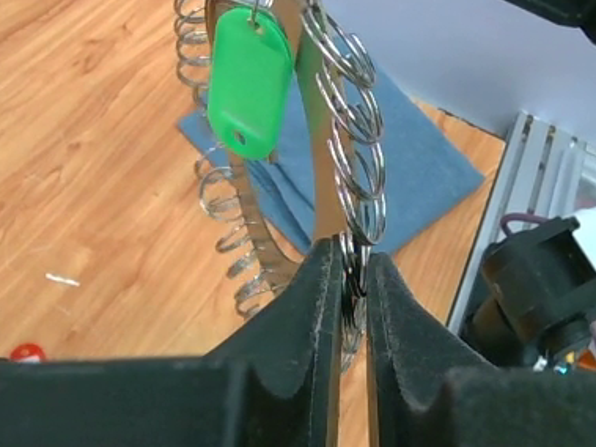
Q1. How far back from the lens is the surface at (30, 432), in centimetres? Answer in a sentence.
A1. Seen from the camera, the surface at (30, 432) lies at a depth of 3.4 centimetres.

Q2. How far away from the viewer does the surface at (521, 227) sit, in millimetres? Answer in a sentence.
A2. From the lens, the surface at (521, 227) is about 613 millimetres away.

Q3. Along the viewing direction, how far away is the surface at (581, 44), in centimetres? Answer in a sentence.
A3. The distance from the camera to the surface at (581, 44) is 62.4 centimetres.

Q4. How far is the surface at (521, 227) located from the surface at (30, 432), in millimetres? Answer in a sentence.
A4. As the crow flies, the surface at (521, 227) to the surface at (30, 432) is 628 millimetres.

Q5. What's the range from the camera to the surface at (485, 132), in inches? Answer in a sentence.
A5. The depth of the surface at (485, 132) is 27.0 inches.

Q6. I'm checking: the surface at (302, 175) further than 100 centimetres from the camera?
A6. no

